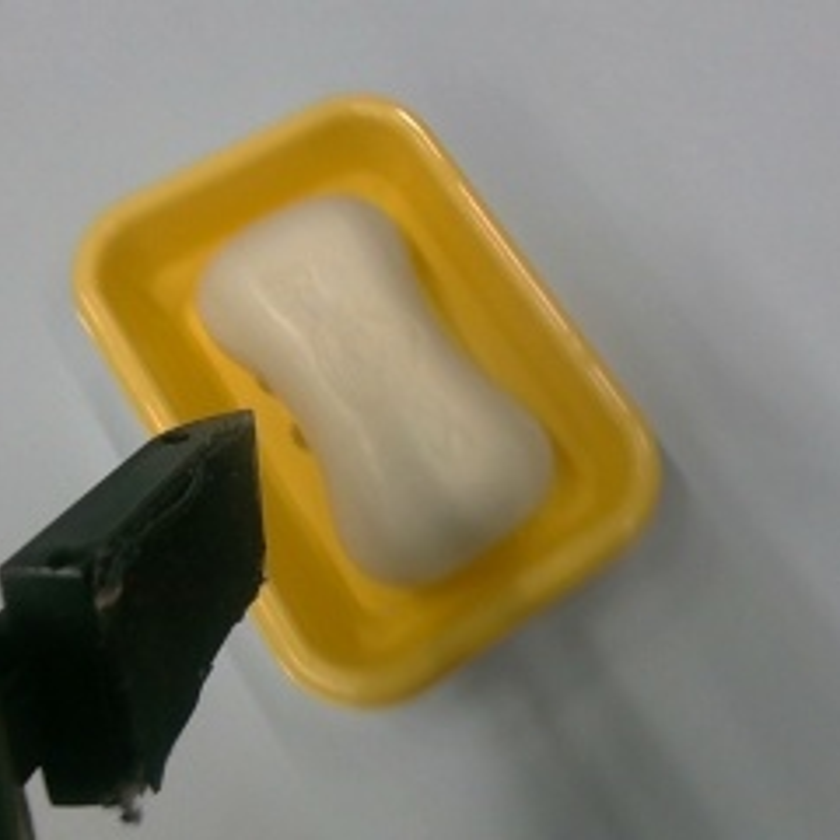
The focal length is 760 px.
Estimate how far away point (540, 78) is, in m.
0.238
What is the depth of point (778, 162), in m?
0.236
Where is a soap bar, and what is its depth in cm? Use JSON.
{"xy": [432, 449], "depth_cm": 15.7}
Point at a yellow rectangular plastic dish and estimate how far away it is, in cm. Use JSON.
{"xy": [369, 638], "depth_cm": 16.3}
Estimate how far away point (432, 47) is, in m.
0.239
